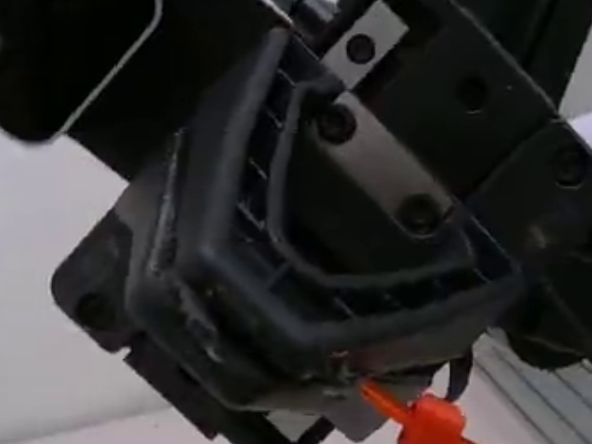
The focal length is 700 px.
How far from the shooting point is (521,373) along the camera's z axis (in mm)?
814

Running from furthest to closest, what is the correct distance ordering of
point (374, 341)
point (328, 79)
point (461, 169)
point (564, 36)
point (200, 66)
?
point (564, 36), point (200, 66), point (461, 169), point (328, 79), point (374, 341)

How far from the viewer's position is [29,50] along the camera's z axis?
148mm

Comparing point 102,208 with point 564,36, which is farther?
point 102,208

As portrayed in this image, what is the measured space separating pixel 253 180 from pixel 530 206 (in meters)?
0.067

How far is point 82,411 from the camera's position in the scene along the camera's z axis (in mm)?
895

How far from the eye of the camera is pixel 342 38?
0.150 m

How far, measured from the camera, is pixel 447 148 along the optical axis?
0.143 meters

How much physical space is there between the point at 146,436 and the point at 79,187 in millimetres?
305

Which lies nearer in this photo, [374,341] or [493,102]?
[374,341]

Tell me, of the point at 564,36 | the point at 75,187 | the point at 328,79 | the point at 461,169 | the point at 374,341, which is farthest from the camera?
the point at 75,187

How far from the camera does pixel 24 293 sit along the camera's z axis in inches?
33.21

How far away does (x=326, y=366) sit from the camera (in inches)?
2.83

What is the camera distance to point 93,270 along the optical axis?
0.479 feet

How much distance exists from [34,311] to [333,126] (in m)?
0.800

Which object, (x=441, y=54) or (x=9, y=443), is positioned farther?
(x=9, y=443)

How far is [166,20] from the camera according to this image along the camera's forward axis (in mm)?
163

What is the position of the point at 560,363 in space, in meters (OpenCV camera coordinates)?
(0.097, 0.051, 0.241)

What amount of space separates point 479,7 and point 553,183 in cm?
9.6

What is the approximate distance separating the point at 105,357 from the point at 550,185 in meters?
0.819

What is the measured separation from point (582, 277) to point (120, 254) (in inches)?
6.00

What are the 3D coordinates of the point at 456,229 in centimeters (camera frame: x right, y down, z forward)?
(2.8, 0.1, 12.0)

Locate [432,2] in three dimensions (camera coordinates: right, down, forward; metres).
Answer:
(0.028, -0.044, 0.145)
